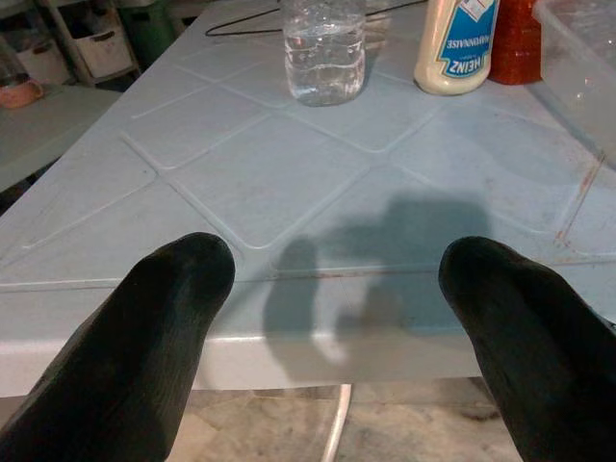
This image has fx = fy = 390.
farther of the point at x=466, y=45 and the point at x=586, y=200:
the point at x=466, y=45
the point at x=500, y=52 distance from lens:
12.1 inches
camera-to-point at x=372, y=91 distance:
13.0 inches
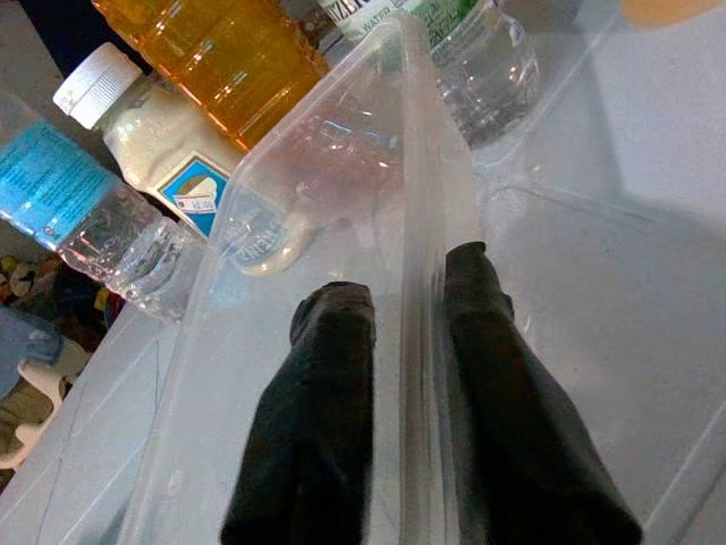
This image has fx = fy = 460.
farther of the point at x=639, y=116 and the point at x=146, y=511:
the point at x=146, y=511
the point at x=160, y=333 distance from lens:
13.4 inches
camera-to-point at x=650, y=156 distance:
5.2 inches
